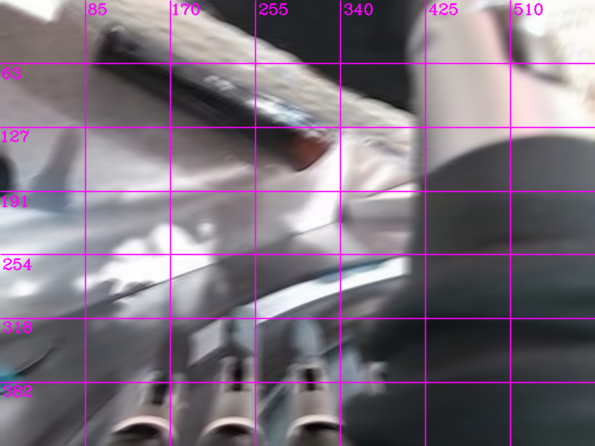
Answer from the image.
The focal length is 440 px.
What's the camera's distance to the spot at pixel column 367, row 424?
Looks like 59 millimetres.
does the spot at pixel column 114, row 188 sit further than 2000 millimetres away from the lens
No.
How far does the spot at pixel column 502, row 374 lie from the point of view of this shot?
The depth is 50 millimetres.
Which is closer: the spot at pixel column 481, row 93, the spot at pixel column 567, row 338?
The spot at pixel column 567, row 338 is closer to the camera.
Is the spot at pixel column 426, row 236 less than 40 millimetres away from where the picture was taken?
No.
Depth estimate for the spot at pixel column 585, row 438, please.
Roughly 45 millimetres.
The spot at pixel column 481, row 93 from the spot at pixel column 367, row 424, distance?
That's roughly 56 millimetres.
